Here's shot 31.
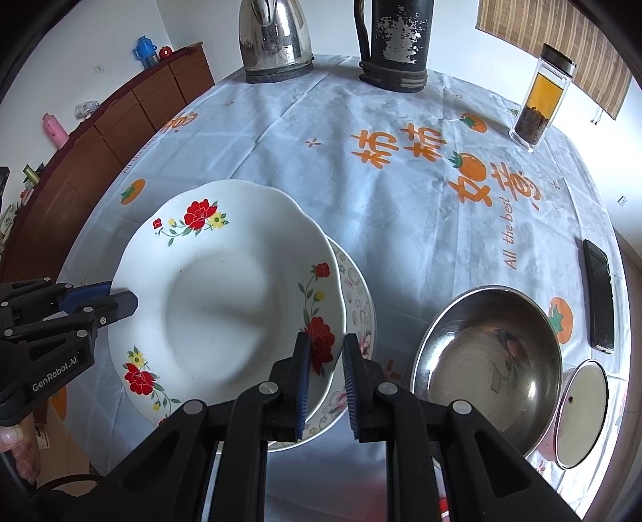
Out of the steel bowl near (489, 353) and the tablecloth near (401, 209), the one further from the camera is the tablecloth.
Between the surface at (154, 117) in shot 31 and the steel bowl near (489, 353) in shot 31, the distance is 231.0 centimeters.
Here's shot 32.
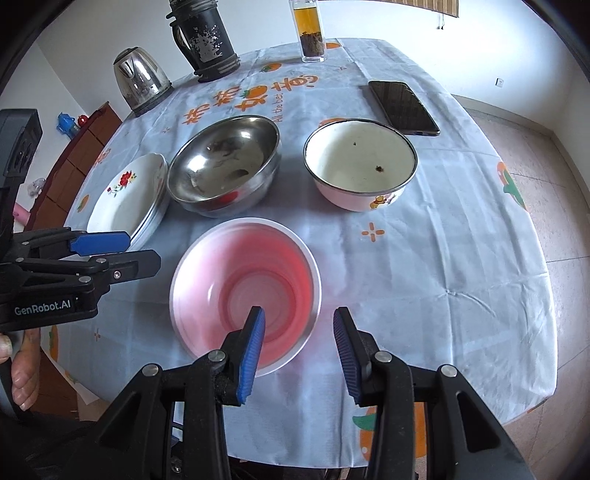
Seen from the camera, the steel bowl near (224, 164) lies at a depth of 24.0 centimeters.
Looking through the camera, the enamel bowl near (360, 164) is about 23.7 centimeters away.
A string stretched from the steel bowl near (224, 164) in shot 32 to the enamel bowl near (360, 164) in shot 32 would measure 15.8 centimeters.
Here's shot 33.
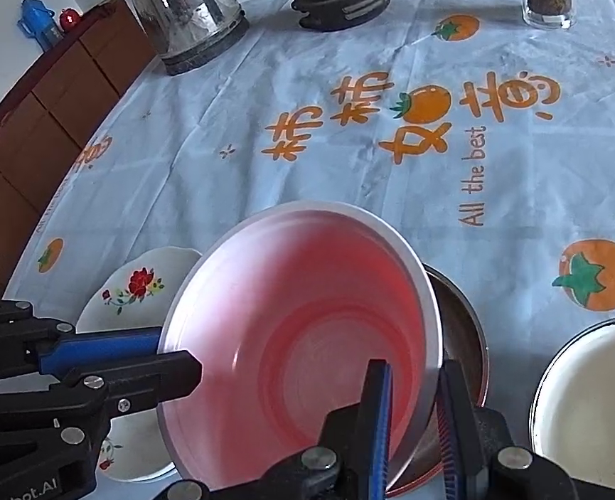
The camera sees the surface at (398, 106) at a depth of 39.0 centimeters.
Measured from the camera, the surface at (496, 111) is 33.9 centimeters away.
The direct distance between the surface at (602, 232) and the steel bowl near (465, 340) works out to 14.1 centimeters.
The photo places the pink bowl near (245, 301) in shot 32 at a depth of 19.8 centimeters.
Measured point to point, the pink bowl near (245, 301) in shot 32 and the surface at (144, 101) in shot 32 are 72.9 centimeters apart.
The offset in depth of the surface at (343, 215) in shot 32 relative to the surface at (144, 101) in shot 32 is -24.9 centimeters.
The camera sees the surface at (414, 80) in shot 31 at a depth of 32.4 centimeters.
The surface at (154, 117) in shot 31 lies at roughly 131.4 centimeters from the camera.
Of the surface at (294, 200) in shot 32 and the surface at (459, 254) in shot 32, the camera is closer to the surface at (459, 254) in shot 32.
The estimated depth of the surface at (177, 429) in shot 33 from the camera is 15.2 centimeters.
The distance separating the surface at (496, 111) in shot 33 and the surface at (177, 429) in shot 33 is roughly 33.9 centimeters.
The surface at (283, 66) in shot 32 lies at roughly 40.9 centimeters from the camera.
